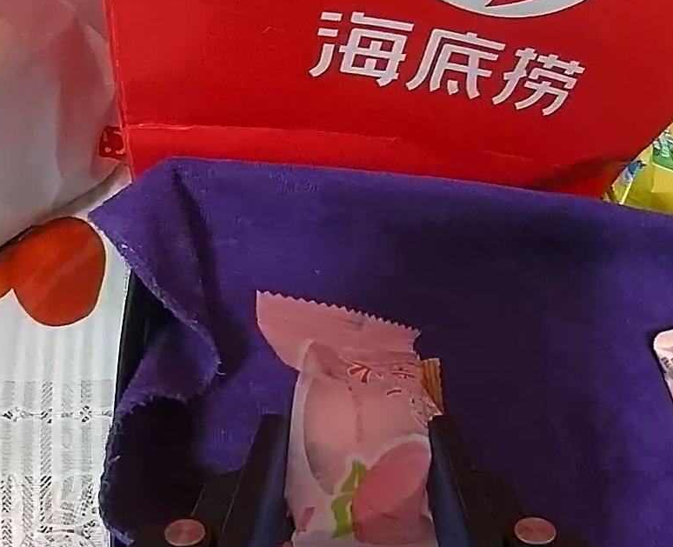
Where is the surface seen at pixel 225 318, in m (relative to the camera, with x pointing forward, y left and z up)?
(0.196, 0.041, -0.017)

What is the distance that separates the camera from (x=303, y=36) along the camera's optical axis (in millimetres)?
156

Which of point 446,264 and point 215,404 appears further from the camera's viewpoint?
point 446,264

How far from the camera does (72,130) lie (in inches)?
7.53

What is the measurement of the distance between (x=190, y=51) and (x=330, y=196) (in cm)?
7.7

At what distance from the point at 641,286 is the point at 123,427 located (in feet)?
0.789

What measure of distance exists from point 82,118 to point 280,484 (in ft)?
0.562

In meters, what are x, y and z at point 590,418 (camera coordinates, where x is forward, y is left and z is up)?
(0.204, -0.108, -0.061)

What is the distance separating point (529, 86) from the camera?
17.6cm

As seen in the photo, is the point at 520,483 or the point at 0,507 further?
the point at 520,483

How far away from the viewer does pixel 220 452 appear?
17.1 centimetres

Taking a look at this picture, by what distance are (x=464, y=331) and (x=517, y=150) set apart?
0.078 m

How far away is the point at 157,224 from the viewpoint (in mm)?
176

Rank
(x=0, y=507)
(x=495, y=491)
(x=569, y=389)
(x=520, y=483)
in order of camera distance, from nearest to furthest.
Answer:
(x=495, y=491)
(x=0, y=507)
(x=520, y=483)
(x=569, y=389)

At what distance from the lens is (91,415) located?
0.173 meters

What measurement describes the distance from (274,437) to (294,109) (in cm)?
12.1

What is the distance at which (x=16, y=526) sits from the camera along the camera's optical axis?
14.5cm

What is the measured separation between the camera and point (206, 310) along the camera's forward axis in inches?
7.46

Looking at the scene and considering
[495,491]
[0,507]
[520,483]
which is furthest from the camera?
[520,483]

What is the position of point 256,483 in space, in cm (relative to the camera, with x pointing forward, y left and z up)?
(8.9, 1.4, -3.7)

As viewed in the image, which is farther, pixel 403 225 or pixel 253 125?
pixel 403 225

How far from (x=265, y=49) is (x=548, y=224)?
0.143m

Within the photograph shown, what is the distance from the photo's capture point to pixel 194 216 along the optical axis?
0.192m
